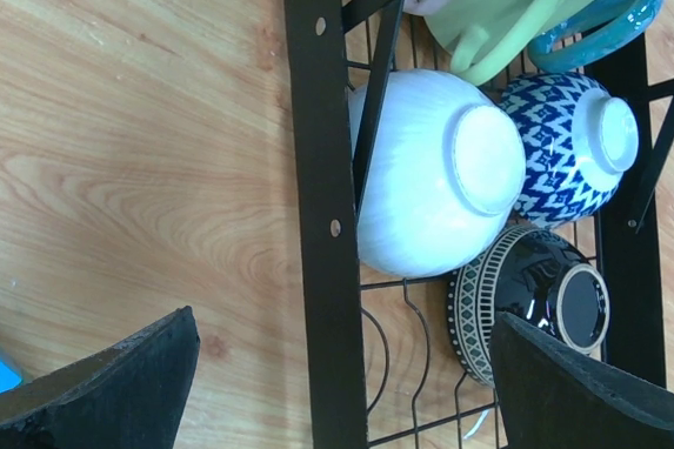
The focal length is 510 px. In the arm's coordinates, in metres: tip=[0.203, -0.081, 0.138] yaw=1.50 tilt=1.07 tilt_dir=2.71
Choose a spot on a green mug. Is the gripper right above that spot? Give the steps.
Green mug: at (506, 8)
Going straight down, the gripper lands at: (203, 311)
Gap right in the picture: about 0.133 m
Gap up in the picture: about 0.165 m
Picture right, in the arm's axes = (cos(yaw), sin(yaw)) = (cos(1.50), sin(1.50)) = (0.071, 0.997)
Picture up, in the arm's axes = (-sin(yaw), cos(yaw)) = (-0.997, 0.071)
Move = gap right * picture right + gap up * picture up = 0.133 * (0.071, 0.997) + 0.165 * (-0.997, 0.071) = (-0.155, 0.144) m
Goal = tip + move = (0.203, -0.081) + (-0.155, 0.144) = (0.048, 0.063) m
Distance to move = sqrt((-0.155)^2 + 0.144^2) = 0.212 m
Lined up (within 0.02 m)? 0.212 >= 0.02, so no
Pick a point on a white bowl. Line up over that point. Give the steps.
White bowl: at (447, 163)
Going straight down, the gripper lands at: (203, 311)
Gap right in the picture: about 0.084 m
Gap up in the picture: about 0.070 m
Picture right, in the arm's axes = (cos(yaw), sin(yaw)) = (cos(1.50), sin(1.50)) = (0.071, 0.997)
Picture up, in the arm's axes = (-sin(yaw), cos(yaw)) = (-0.997, 0.071)
Move = gap right * picture right + gap up * picture up = 0.084 * (0.071, 0.997) + 0.070 * (-0.997, 0.071) = (-0.064, 0.089) m
Goal = tip + move = (0.203, -0.081) + (-0.064, 0.089) = (0.139, 0.008) m
Distance to move = sqrt((-0.064)^2 + 0.089^2) = 0.110 m
Already lined up (within 0.02 m)? 0.110 >= 0.02, so no
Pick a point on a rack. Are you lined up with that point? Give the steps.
Rack: at (416, 441)
Going straight down, the gripper lands at: (203, 311)
Gap right in the picture: about 0.125 m
Gap up in the picture: about -0.078 m
Picture right, in the arm's axes = (cos(yaw), sin(yaw)) = (cos(1.50), sin(1.50)) = (0.071, 0.997)
Picture up, in the arm's axes = (-sin(yaw), cos(yaw)) = (-0.997, 0.071)
Move = gap right * picture right + gap up * picture up = 0.125 * (0.071, 0.997) + (-0.078) * (-0.997, 0.071) = (0.087, 0.119) m
Goal = tip + move = (0.203, -0.081) + (0.087, 0.119) = (0.290, 0.038) m
Distance to move = sqrt(0.087^2 + 0.119^2) = 0.147 m
Lined up (within 0.02 m)? 0.147 >= 0.02, so no
